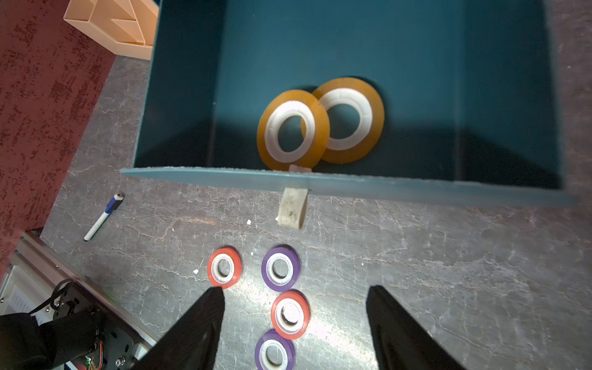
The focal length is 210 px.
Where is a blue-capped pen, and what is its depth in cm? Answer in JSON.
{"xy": [118, 198], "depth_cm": 39.5}
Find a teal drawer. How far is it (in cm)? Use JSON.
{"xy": [455, 60], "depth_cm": 12.8}
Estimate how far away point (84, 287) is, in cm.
39.1
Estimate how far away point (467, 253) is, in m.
0.238
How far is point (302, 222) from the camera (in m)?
0.112
